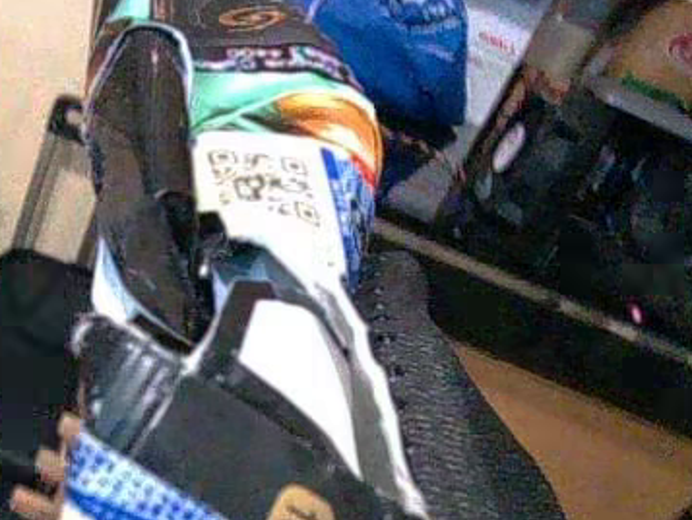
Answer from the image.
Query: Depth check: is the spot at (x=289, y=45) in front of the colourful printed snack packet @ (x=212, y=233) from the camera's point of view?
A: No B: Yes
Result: A: No
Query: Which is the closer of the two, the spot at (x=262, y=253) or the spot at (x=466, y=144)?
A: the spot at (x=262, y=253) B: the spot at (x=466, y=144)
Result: A: the spot at (x=262, y=253)
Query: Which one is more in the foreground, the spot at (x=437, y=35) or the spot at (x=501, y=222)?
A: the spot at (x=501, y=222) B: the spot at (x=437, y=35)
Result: A: the spot at (x=501, y=222)
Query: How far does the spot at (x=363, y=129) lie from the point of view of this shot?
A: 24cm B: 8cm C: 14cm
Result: B: 8cm
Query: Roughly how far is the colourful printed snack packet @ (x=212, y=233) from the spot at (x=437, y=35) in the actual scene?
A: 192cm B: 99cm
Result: B: 99cm
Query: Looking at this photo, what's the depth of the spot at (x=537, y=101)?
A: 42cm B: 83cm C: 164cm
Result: B: 83cm
